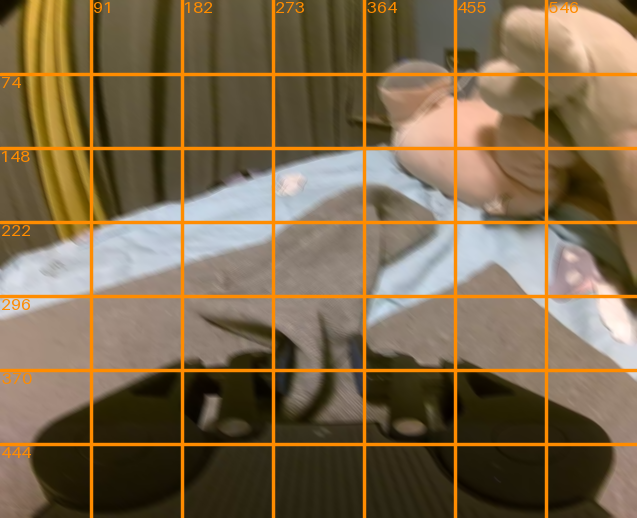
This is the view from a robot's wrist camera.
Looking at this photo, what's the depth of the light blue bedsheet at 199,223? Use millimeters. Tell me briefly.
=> 331 mm from the camera.
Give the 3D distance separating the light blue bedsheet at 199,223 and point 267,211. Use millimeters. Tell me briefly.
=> That's roughly 87 mm.
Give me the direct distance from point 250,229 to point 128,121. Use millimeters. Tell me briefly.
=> ~882 mm
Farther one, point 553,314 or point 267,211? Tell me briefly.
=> Farther: point 267,211
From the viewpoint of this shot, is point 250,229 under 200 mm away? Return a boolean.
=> false
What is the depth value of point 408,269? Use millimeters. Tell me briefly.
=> The depth is 196 mm.
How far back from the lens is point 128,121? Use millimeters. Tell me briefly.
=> Maybe 756 mm.
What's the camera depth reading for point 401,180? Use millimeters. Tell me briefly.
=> Close to 338 mm.
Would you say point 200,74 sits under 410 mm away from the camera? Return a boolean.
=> false
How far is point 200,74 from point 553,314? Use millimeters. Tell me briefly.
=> Around 1109 mm.
